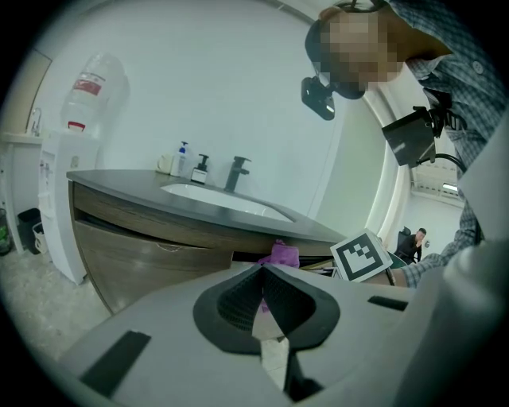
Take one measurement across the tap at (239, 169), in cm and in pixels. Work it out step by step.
Real size ≈ 18.0 cm
Edge pixels: (233, 191), (244, 157)
Apparent size = √((244 − 233)² + (191 − 157)²) = 36 px
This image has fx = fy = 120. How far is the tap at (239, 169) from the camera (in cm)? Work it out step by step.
Depth = focal length × real size ÷ apparent size = 120 × 18.0 ÷ 36 = 60.0 cm
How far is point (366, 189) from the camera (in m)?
1.323
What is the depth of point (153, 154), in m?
0.493
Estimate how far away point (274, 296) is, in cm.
8.4
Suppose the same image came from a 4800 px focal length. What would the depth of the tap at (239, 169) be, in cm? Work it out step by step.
Depth = focal length × real size ÷ apparent size = 4800 × 18.0 ÷ 36 = 2400.0 cm
